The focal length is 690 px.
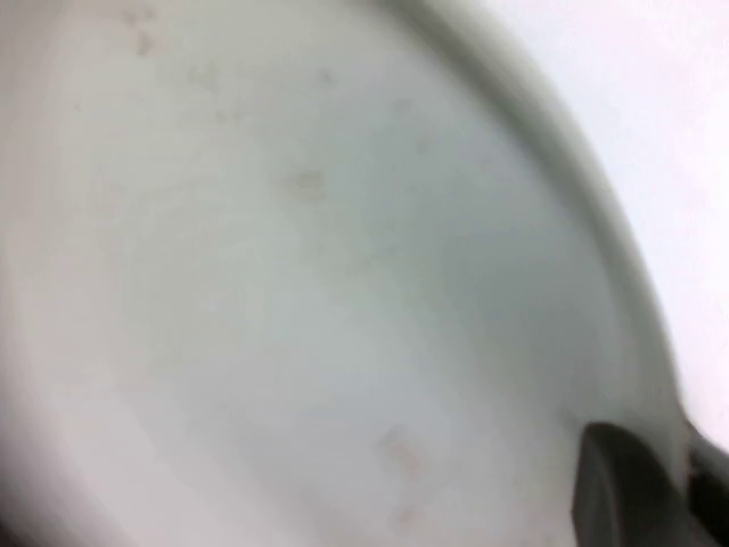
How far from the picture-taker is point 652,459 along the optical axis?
0.10 meters

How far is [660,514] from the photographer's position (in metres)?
0.09

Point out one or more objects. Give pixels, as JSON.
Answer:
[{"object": "plate", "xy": [295, 275]}]

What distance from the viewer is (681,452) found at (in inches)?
3.99

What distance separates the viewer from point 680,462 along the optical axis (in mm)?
100

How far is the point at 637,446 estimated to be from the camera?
4.02 inches

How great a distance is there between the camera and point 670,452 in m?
0.10
